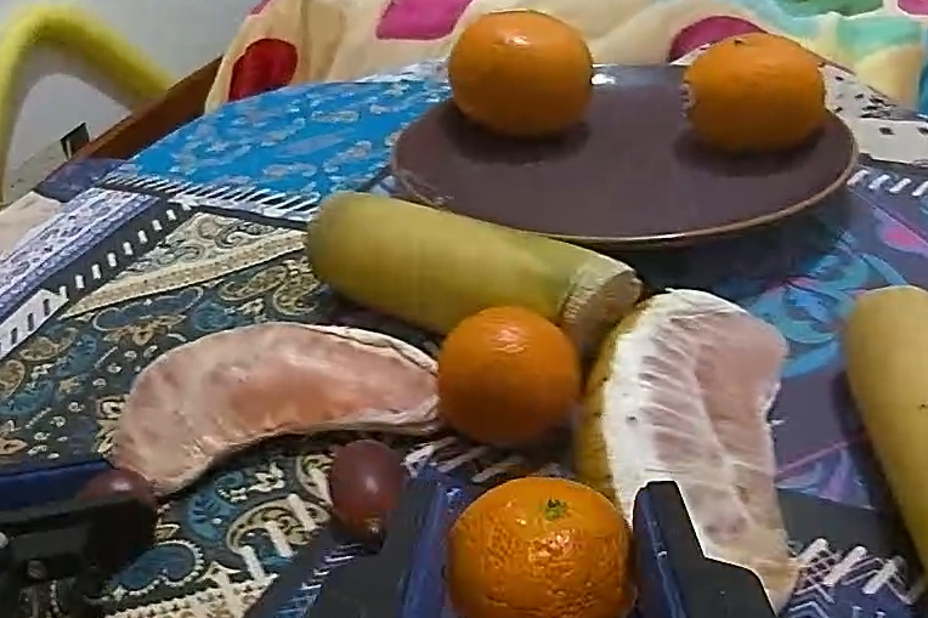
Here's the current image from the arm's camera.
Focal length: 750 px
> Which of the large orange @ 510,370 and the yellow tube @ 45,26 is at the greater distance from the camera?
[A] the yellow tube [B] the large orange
A
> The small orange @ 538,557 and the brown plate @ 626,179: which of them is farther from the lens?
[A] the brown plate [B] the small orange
A
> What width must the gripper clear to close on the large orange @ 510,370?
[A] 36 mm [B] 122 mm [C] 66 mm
A
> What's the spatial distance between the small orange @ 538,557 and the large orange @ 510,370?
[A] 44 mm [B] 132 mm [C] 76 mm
C
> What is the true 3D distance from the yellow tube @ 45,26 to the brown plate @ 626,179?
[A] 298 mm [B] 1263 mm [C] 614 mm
B
